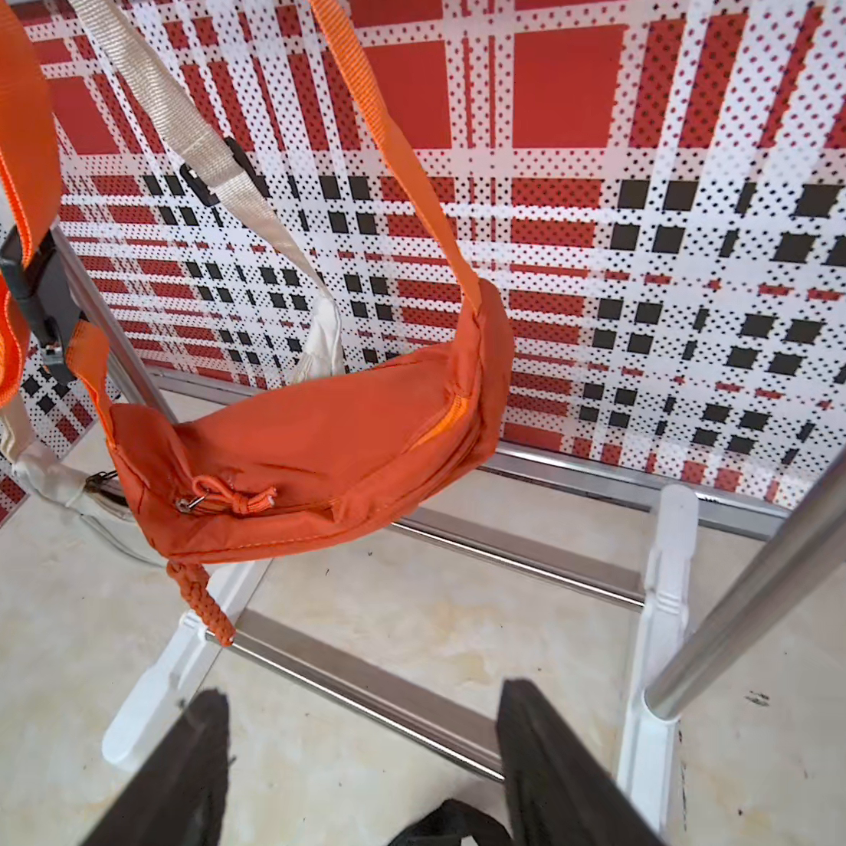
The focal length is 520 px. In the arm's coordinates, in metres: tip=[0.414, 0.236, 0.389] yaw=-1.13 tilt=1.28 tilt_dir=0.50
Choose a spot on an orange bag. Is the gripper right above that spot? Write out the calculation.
Orange bag: pixel (295, 471)
Where the gripper would land: below the image
Offset right in the image ~ -0.069 m
Offset up in the image ~ 0.196 m
Image right, in the arm's axes = (cos(yaw), sin(yaw)) = (cos(-1.13), sin(-1.13)) = (0.427, -0.904)
Image up, in the arm's axes = (-sin(yaw), cos(yaw)) = (0.904, 0.427)
Move = offset right * image right + offset up * image up = -0.069 * (0.427, -0.904) + 0.196 * (0.904, 0.427) = (0.148, 0.146) m
New position = tip + move = (0.414, 0.236) + (0.148, 0.146) = (0.562, 0.382) m
Length of the move = sqrt(0.148**2 + 0.146**2) = 0.208 m
Lined up (within 0.02 m)? 0.208 >= 0.02, so no
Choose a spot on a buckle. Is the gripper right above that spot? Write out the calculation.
Buckle: pixel (40, 289)
Where the gripper would land: below the image
Offset right in the image ~ -0.137 m
Offset up in the image ~ 0.163 m
Image right, in the arm's axes = (cos(yaw), sin(yaw)) = (cos(-1.13), sin(-1.13)) = (0.427, -0.904)
Image up, in the arm's axes = (-sin(yaw), cos(yaw)) = (0.904, 0.427)
Move = offset right * image right + offset up * image up = -0.137 * (0.427, -0.904) + 0.163 * (0.904, 0.427) = (0.089, 0.193) m
New position = tip + move = (0.414, 0.236) + (0.089, 0.193) = (0.503, 0.429) m
Length of the move = sqrt(0.089**2 + 0.193**2) = 0.213 m
Lined up (within 0.02 m)? 0.213 >= 0.02, so no
